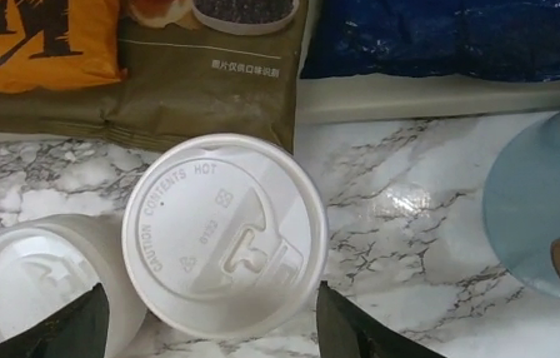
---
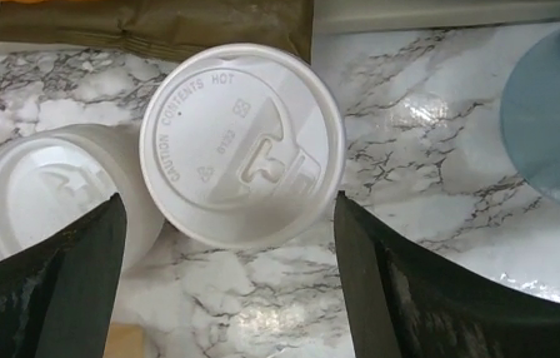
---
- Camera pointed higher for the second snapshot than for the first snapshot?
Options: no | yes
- no
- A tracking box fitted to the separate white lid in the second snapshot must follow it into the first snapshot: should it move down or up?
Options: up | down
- down
